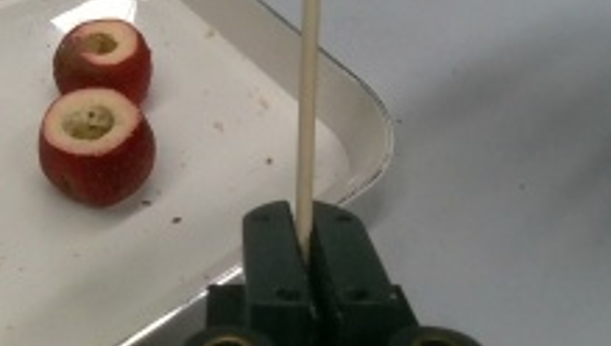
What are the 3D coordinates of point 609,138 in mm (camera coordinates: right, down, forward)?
(106, -12, 228)

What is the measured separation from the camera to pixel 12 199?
15.5 centimetres

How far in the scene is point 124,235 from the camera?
0.510ft

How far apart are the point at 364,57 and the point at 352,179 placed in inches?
2.63

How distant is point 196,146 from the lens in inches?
7.12

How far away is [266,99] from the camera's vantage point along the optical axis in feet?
0.66

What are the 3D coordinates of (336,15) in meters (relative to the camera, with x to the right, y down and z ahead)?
(0.011, -0.061, 0.245)

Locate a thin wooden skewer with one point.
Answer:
[311, 51]

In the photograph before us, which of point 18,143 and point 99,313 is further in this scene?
point 18,143

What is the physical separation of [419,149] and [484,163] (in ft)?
0.07

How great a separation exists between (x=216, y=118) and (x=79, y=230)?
58 mm

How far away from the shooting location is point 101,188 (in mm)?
150

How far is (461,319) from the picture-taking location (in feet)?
0.54

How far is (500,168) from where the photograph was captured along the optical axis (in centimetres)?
20.7

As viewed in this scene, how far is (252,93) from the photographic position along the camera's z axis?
0.20m

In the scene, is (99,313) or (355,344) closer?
(355,344)

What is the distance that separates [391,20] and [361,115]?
7.7 centimetres

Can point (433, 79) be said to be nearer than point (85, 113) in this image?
No
